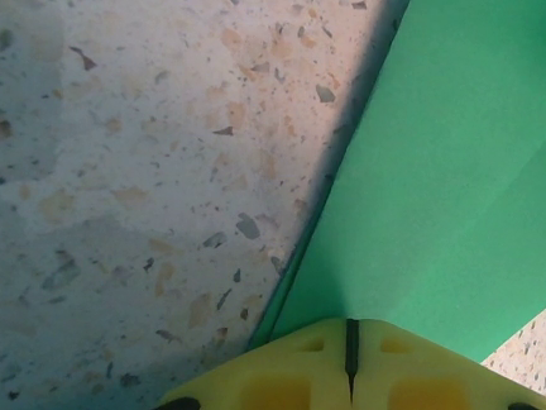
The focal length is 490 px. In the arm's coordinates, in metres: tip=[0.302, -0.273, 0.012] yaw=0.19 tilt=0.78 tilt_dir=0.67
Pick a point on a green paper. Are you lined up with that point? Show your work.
Green paper: at (442, 239)
Going straight down, the gripper lands at: (340, 339)
Gap right in the picture ≈ 0.029 m
Gap up in the picture ≈ 0.016 m
Picture right, in the arm's axes = (cos(yaw), sin(yaw)) = (cos(0.19), sin(0.19)) = (0.982, 0.189)
Picture up, in the arm's axes = (-sin(yaw), cos(yaw)) = (-0.189, 0.982)
Move = gap right × picture right + gap up × picture up = 0.029 × (0.982, 0.189) + 0.016 × (-0.189, 0.982) = (0.025, 0.021) m
New position = tip + move = (0.302, -0.273) + (0.025, 0.021) = (0.327, -0.252) m
Length of the move = √(0.025² + 0.021²) = 0.033 m
Lined up (within 0.02 m)? 0.033 ≥ 0.02, so no
